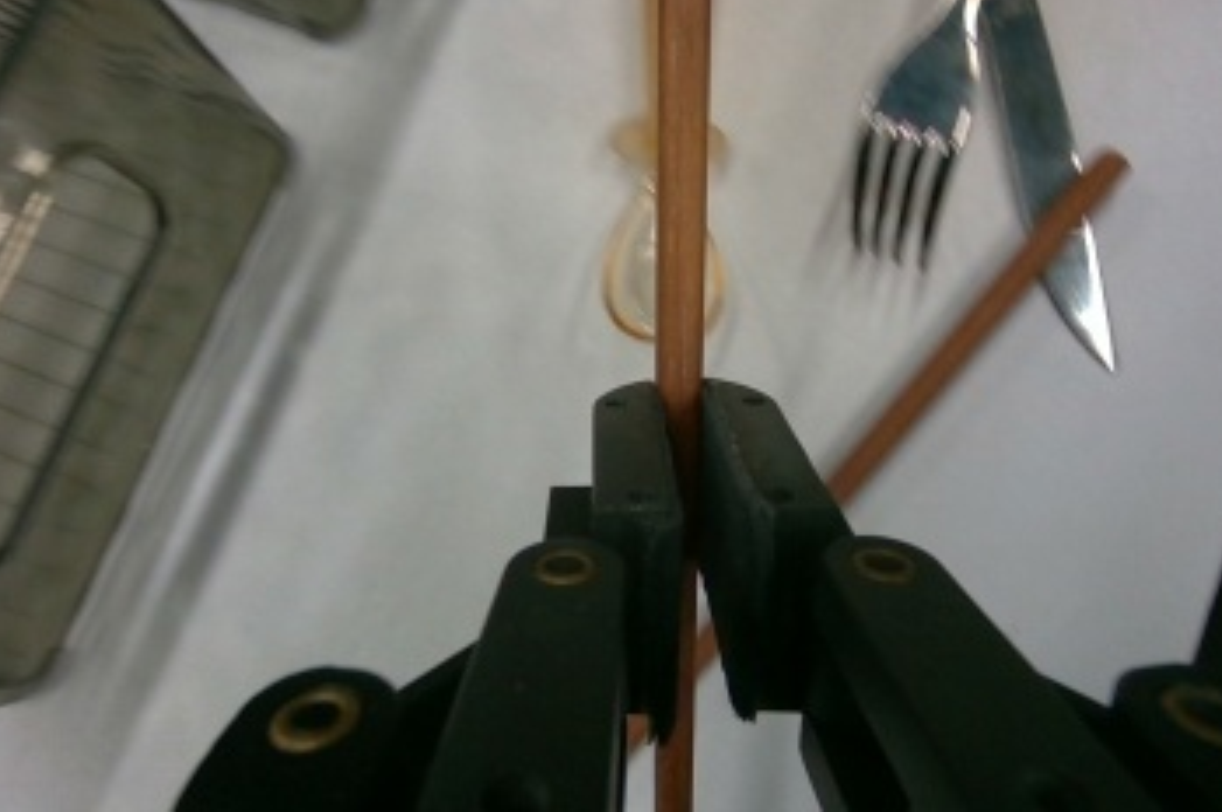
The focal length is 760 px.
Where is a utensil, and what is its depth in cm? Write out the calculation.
Location: (919, 120)
Opposite edges: (874, 104), (967, 120)
Span in the image = √((967 − 874)² + (120 − 104)²) = 94 px
True span ≈ 2.3 cm
Distance from the camera = focal length × true span ÷ span in the image = 760 × 2.3 ÷ 94 = 18.6 cm
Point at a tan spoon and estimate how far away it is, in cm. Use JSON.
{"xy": [628, 271], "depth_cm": 18.4}
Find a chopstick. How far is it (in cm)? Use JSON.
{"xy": [1087, 190], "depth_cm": 17.8}
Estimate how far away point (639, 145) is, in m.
0.190
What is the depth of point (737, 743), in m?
0.162
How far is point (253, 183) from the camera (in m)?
0.184
